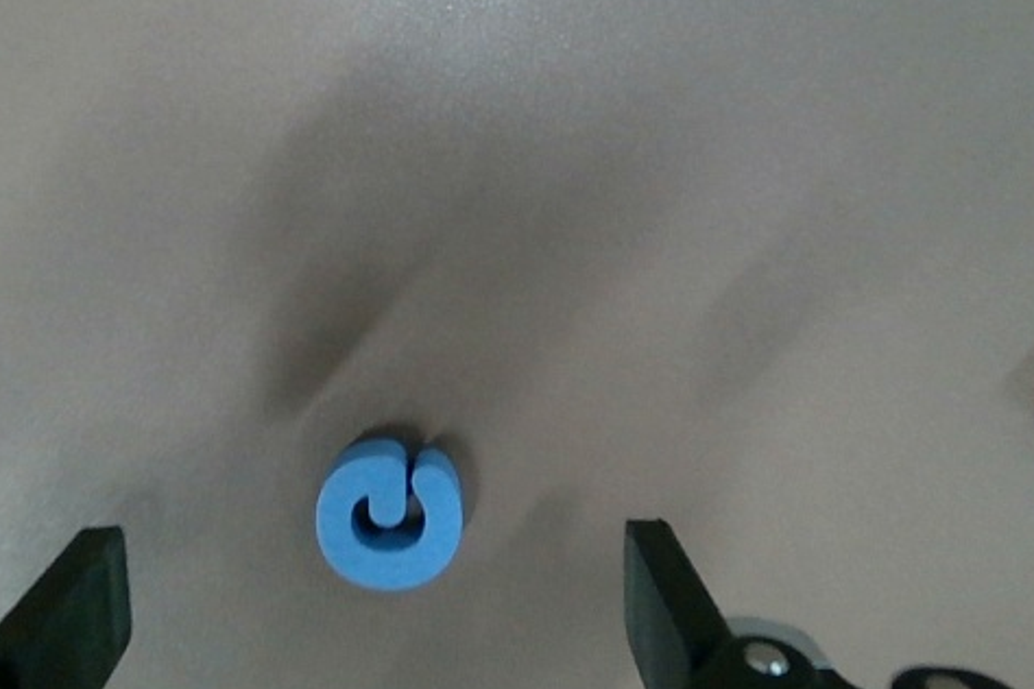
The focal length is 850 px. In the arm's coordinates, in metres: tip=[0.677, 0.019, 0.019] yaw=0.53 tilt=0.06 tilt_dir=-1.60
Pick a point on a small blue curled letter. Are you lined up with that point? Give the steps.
Small blue curled letter: pixel (387, 513)
Spot straight below the gripper: (385, 494)
Gap right in the picture ~ 0.001 m
Gap up in the picture ~ -0.005 m
Picture right, in the arm's axes = (cos(yaw), sin(yaw)) = (cos(0.53), sin(0.53)) = (0.863, 0.506)
Picture up, in the arm's axes = (-sin(yaw), cos(yaw)) = (-0.506, 0.863)
Move = gap right * picture right + gap up * picture up = 0.001 * (0.863, 0.506) + (-0.005) * (-0.506, 0.863) = (0.003, -0.004) m
Target = tip + move = (0.677, 0.019) + (0.003, -0.004) = (0.680, 0.015) m
Length of the move = sqrt(0.003**2 + (-0.004)**2) = 0.005 m
Lined up (within 0.02 m)? 0.005 < 0.02, so yes
